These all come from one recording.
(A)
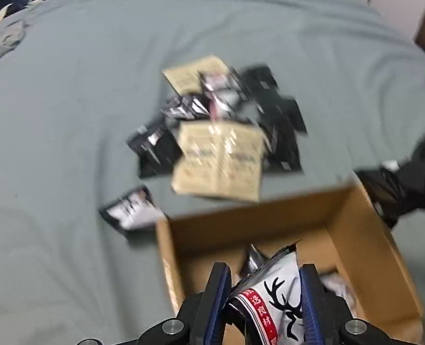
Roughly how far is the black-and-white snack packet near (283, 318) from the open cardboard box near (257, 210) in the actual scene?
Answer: Around 13.3 cm.
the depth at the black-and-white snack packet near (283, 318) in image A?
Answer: Around 9.6 cm.
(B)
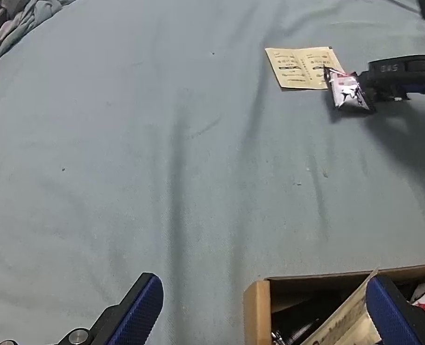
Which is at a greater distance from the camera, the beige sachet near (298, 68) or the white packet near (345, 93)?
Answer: The beige sachet.
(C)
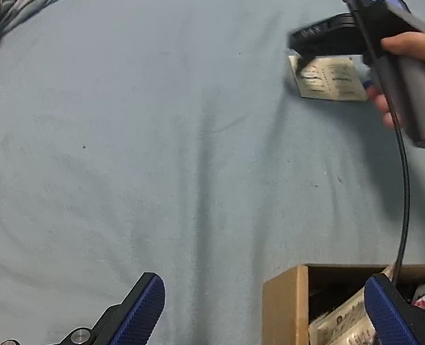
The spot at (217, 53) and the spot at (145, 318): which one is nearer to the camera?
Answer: The spot at (145, 318).
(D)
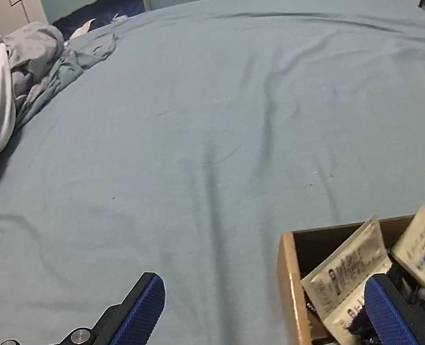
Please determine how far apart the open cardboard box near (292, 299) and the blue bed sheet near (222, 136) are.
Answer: Around 25.4 cm.
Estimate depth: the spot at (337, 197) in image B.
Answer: Around 24.1 cm.
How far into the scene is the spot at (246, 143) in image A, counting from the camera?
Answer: Around 30.6 cm.
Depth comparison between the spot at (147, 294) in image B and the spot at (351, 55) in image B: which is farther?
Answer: The spot at (351, 55) in image B.
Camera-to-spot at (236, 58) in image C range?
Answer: Around 35.3 cm.
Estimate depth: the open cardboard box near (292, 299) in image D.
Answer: Around 15.9 cm.
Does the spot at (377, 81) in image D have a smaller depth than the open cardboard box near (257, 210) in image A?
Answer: No.
